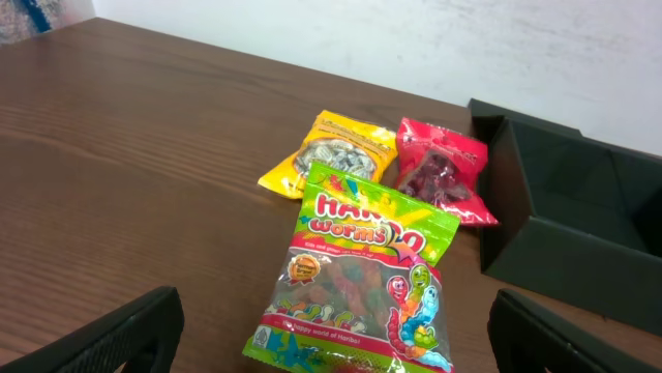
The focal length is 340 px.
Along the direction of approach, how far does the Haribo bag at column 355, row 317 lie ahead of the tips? 10.0 cm.
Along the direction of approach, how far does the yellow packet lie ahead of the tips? 28.5 cm.
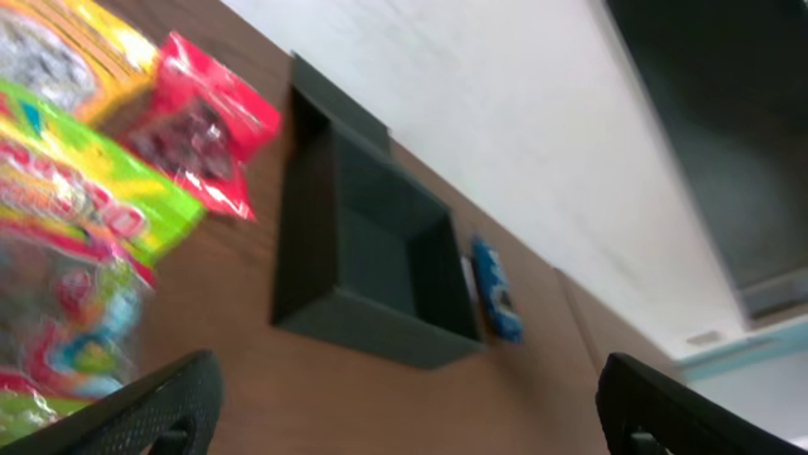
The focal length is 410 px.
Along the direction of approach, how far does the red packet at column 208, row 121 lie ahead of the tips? 25.3 cm.
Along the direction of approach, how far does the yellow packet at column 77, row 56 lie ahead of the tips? 22.2 cm.
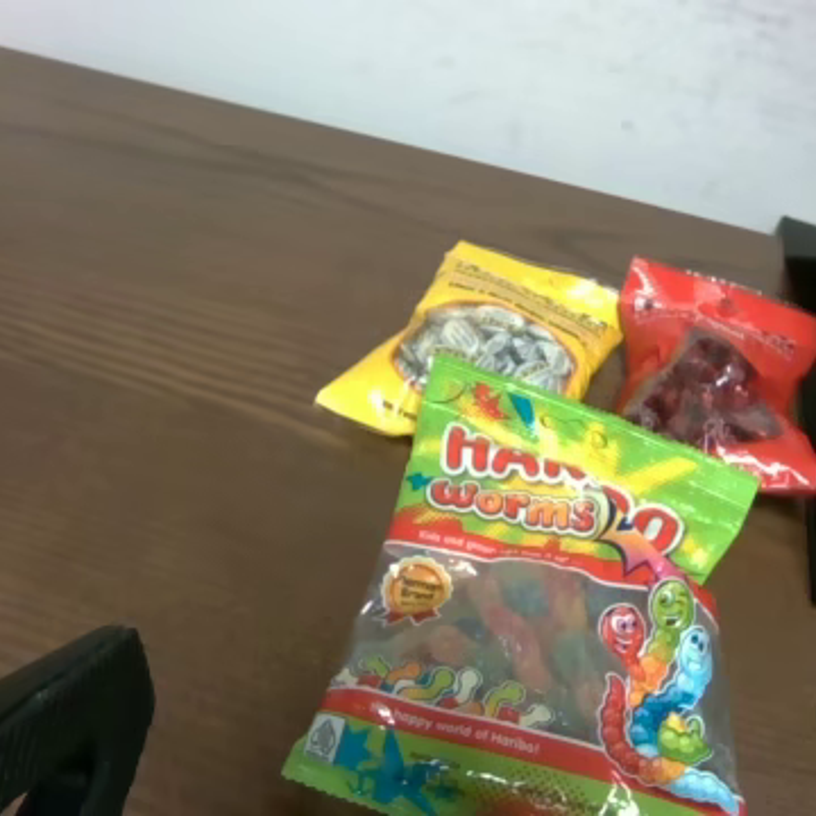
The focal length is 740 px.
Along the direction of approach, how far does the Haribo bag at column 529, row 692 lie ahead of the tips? 10.0 cm.
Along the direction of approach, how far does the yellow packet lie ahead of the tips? 28.3 cm.
